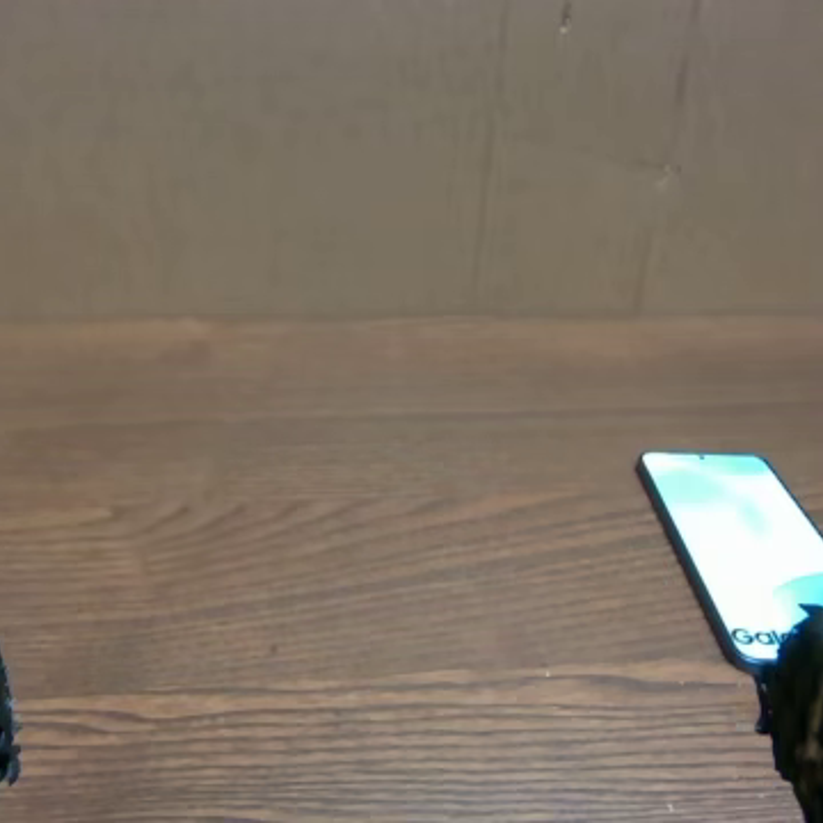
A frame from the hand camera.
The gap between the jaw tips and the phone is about 33 centimetres.
